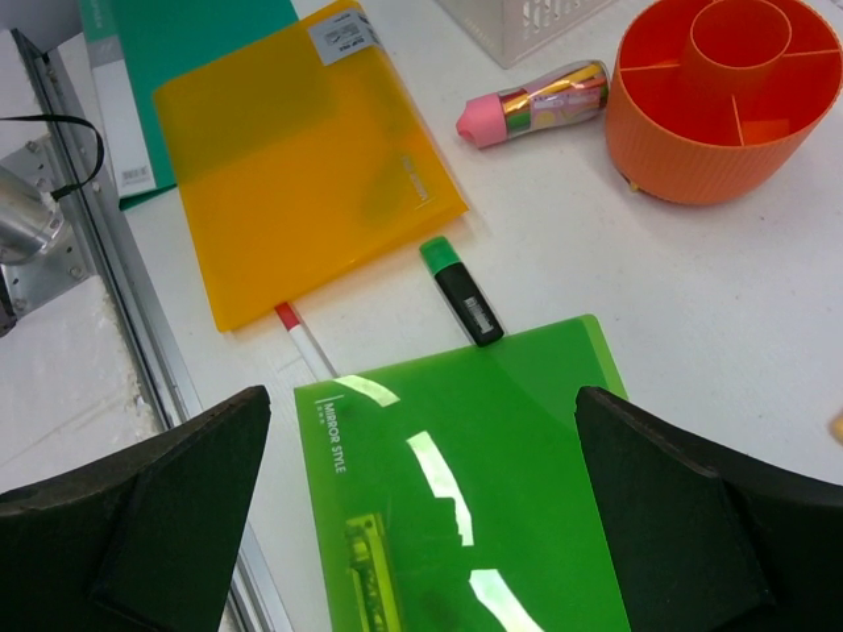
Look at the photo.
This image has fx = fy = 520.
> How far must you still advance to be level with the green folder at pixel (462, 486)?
Around 7.9 cm.
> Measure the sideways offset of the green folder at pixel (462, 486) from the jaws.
2.8 cm right.
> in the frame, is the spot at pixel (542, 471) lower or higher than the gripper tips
Lower.
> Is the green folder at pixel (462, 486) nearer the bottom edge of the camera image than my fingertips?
Yes.
